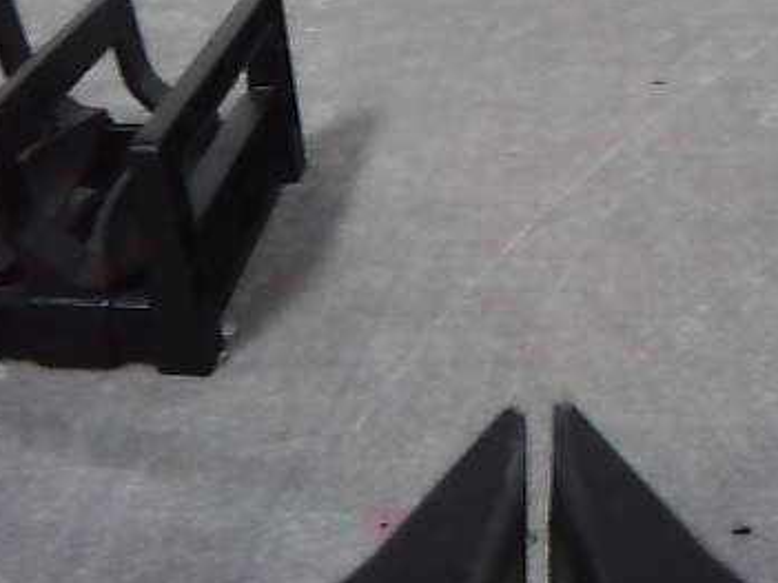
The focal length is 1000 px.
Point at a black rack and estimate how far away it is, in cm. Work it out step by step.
Location: (45, 231)
Opposite edges: (56, 36), (56, 364)
Apparent span = 364 - 36 = 328 px
Real span ≈ 9.9 cm
Depth = focal length × real span / apparent span = 1000 × 9.9 / 328 = 30.2 cm
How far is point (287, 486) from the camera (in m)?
0.261
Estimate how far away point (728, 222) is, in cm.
35.9
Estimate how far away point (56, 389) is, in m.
0.291
